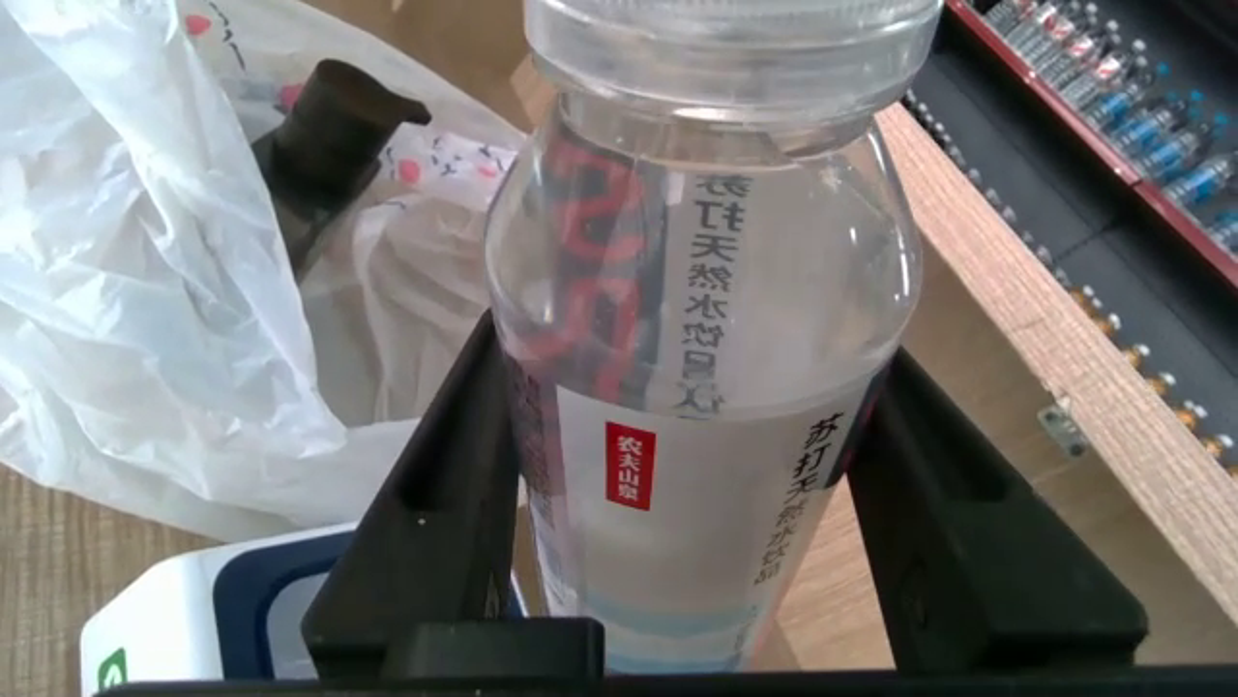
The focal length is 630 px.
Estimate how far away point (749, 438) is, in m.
0.08
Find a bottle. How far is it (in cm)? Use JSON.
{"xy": [703, 242], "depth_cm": 7.2}
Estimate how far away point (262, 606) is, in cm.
16.7
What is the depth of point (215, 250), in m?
0.17
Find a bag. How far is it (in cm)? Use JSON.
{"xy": [217, 390], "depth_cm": 18.0}
